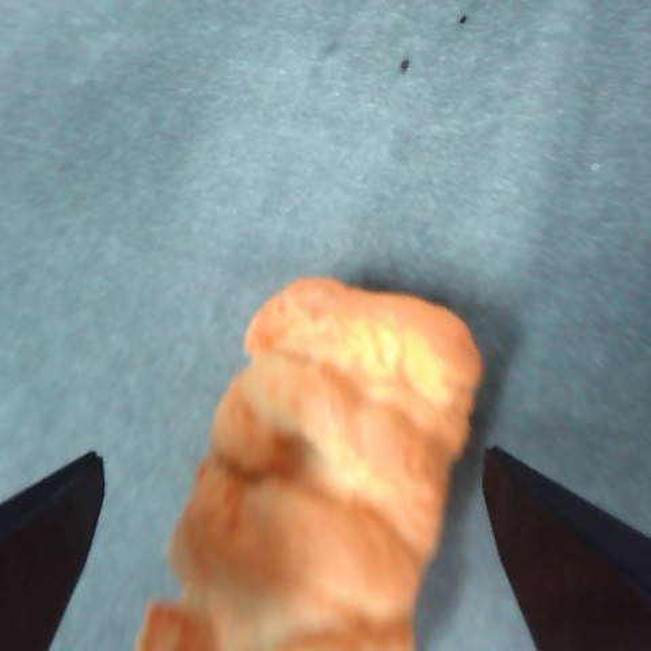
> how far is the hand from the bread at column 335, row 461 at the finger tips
9 mm
